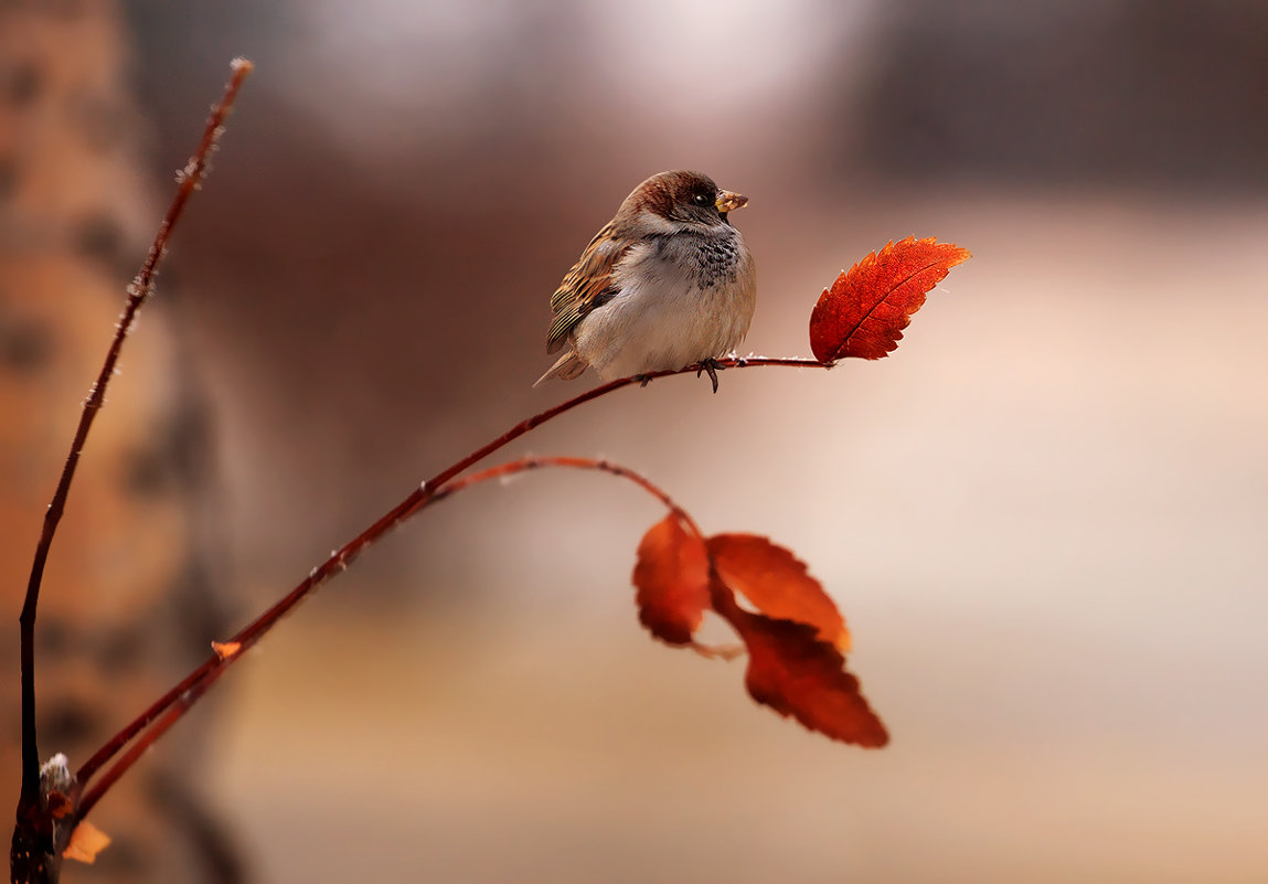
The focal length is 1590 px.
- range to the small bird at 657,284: 80.5 centimeters.
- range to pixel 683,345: 80.3 centimeters.
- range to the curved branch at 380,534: 64.3 centimeters.
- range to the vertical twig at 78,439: 62.6 centimeters.
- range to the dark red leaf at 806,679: 64.7 centimeters.
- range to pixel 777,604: 67.6 centimeters.
